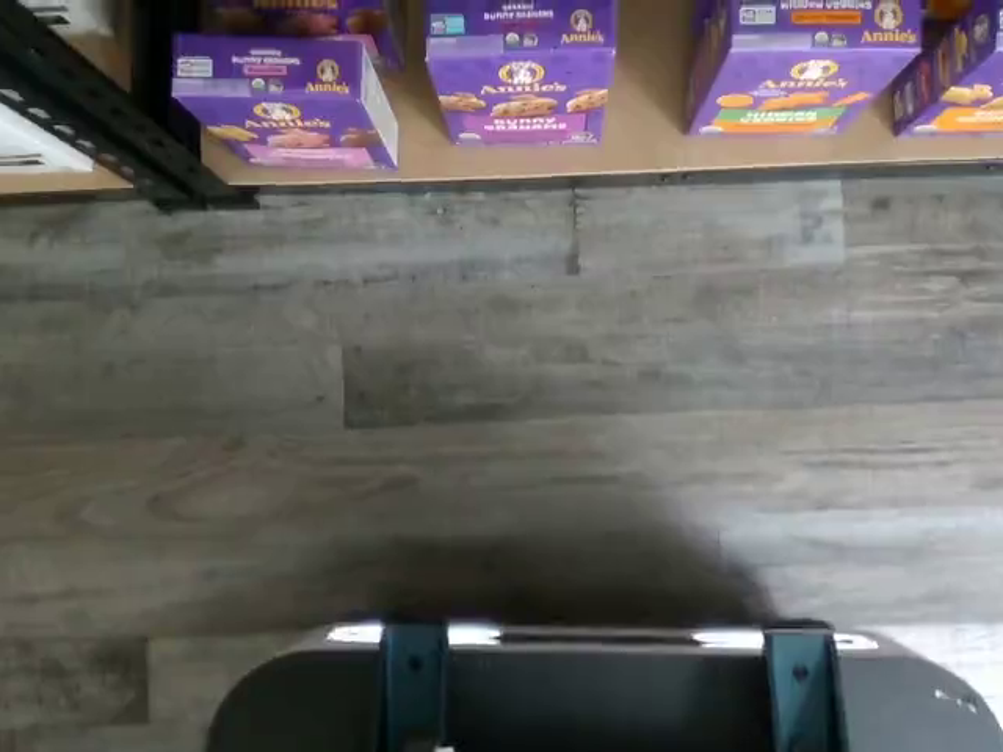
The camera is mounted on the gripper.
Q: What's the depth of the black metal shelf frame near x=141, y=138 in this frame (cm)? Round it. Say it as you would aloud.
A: seventy-six centimetres
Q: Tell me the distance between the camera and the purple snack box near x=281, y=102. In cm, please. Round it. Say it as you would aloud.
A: seventy centimetres
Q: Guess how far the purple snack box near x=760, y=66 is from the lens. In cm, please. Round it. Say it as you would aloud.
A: seventy-one centimetres
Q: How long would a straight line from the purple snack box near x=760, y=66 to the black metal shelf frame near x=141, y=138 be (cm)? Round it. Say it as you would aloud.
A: forty-eight centimetres
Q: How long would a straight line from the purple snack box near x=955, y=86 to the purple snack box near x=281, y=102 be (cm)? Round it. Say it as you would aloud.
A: fifty-two centimetres
